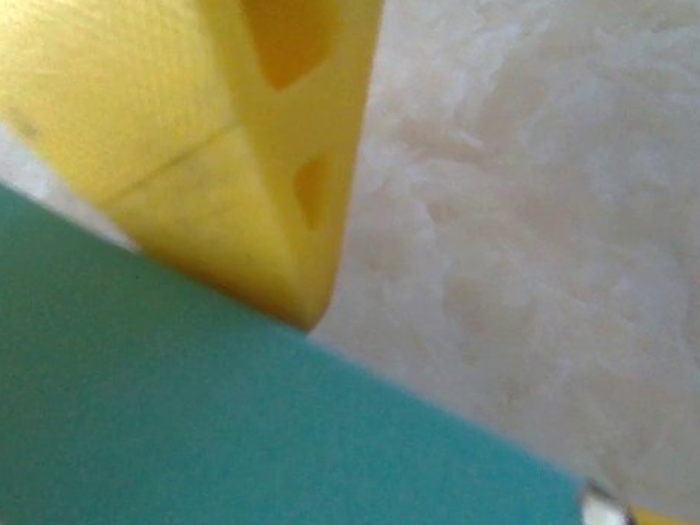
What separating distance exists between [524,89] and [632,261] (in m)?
0.094

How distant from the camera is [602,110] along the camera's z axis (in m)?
0.231

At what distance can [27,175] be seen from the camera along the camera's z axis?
1.002ft

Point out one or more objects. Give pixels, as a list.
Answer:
- teal panel (198, 451)

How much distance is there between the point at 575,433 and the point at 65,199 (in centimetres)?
24.5

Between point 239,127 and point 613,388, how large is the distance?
0.514ft

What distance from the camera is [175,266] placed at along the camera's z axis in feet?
0.228

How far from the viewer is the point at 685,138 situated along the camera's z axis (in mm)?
212

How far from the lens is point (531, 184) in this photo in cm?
21.9

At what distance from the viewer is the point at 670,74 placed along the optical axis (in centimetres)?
23.2

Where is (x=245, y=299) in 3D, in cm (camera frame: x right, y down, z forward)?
(-1.2, 0.4, 6.7)

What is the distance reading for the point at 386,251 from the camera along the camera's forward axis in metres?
0.219

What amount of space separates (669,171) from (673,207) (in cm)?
1.6

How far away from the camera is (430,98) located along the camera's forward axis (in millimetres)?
260

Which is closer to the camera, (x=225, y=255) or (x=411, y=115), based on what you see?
(x=225, y=255)

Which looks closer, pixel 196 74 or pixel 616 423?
pixel 196 74

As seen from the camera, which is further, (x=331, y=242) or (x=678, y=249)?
(x=678, y=249)

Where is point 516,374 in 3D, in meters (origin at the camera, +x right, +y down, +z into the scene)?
(0.051, 0.035, 0.179)
